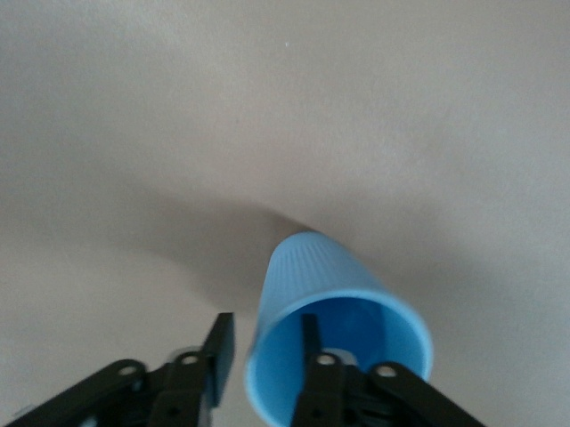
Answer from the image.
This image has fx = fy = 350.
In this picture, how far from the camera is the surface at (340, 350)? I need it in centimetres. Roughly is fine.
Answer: 16 centimetres or so.
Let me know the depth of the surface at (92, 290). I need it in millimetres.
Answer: About 232 millimetres from the camera.
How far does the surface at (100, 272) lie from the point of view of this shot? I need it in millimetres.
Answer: Close to 229 millimetres.
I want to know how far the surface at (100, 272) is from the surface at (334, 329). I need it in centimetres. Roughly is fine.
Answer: They're about 16 centimetres apart.
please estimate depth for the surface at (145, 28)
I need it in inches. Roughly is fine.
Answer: 7 inches.
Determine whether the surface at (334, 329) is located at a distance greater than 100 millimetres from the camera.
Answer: Yes.
